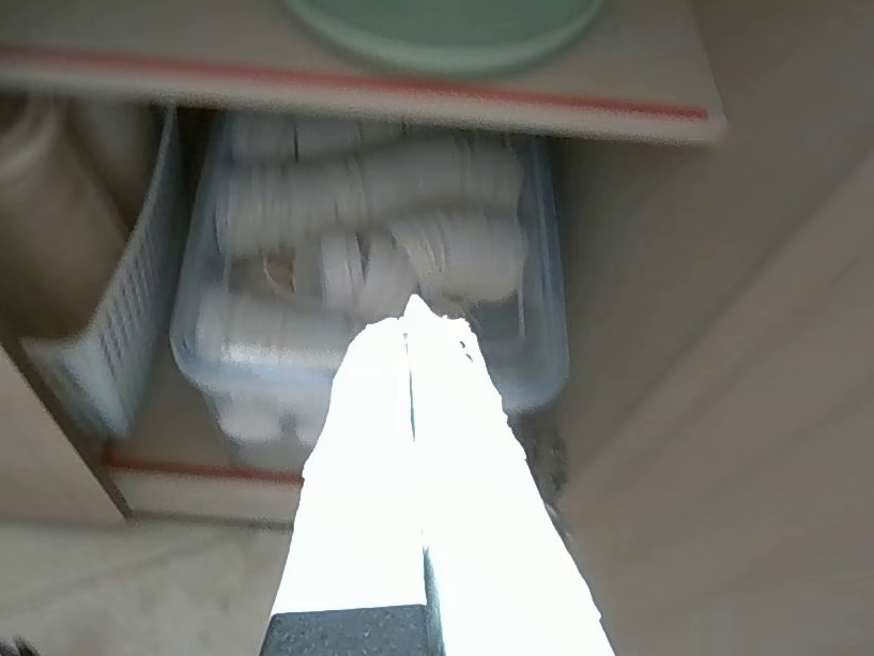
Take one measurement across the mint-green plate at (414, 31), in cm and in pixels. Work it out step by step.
True size ~ 14.9 cm
Edges: (315, 31), (582, 31)
Apparent size = 582 - 315 = 267 px
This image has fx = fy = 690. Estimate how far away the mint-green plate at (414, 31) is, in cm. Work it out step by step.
Distance = focal length * true size / apparent size = 690 * 14.9 / 267 = 38.5 cm
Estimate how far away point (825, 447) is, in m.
0.295
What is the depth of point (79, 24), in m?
0.389
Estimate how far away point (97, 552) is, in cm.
74.5
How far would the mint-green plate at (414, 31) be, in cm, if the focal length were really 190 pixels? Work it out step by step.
Distance = focal length * true size / apparent size = 190 * 14.9 / 267 = 10.6 cm
